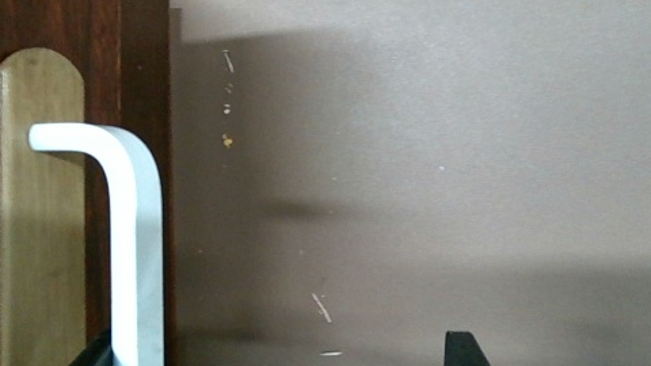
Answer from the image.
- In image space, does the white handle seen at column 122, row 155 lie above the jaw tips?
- Yes.
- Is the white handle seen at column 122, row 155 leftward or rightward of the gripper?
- Relative to the gripper, the white handle seen at column 122, row 155 is on the left.
